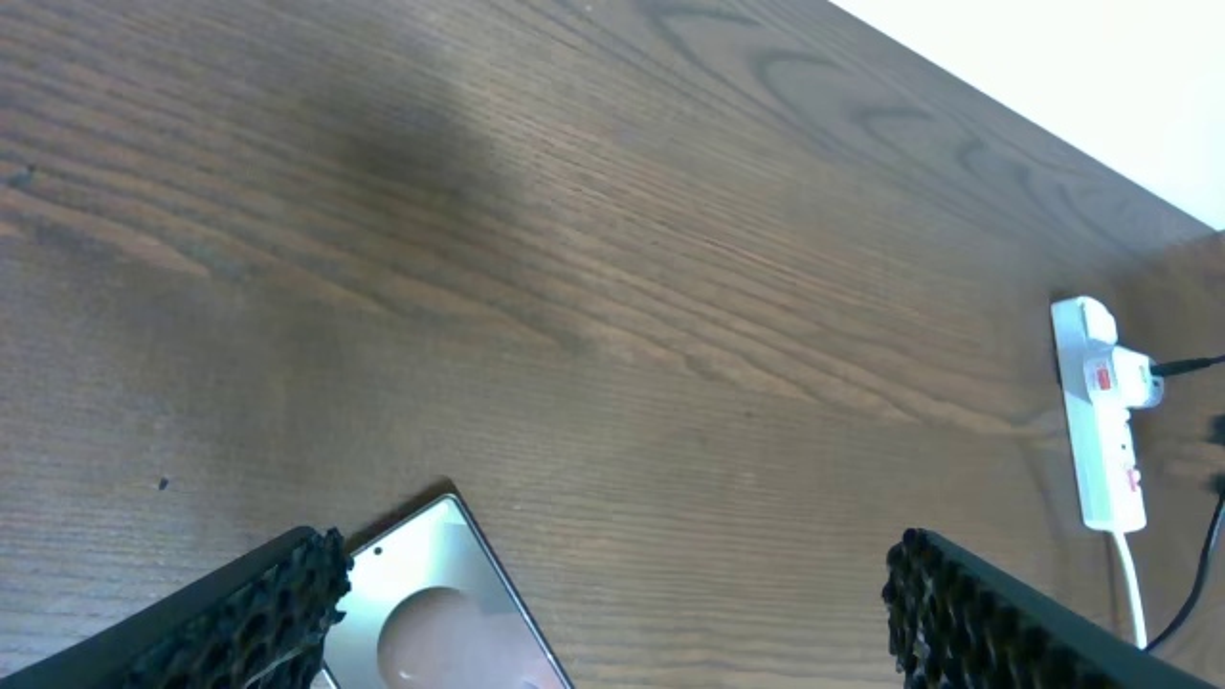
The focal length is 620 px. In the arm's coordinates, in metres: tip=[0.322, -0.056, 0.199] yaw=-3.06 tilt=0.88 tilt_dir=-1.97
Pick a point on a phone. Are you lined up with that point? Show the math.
Phone: pixel (435, 630)
Spot straight below the gripper: (387, 544)
Error right in the image ~ 0.025 m
Error up in the image ~ -0.036 m
Image right, in the arm's axes = (cos(yaw), sin(yaw)) = (cos(-3.06), sin(-3.06)) = (-0.997, -0.082)
Image up, in the arm's axes = (-sin(yaw), cos(yaw)) = (0.082, -0.997)
Move = error right * image right + error up * image up = 0.025 * (-0.997, -0.082) + (-0.036) * (0.082, -0.997) = (-0.028, 0.034) m
Goal = tip + move = (0.322, -0.056) + (-0.028, 0.034) = (0.294, -0.022) m
Distance to move = sqrt((-0.028)**2 + 0.034**2) = 0.044 m
Lined up (within 0.02 m)? 0.044 >= 0.02, so no
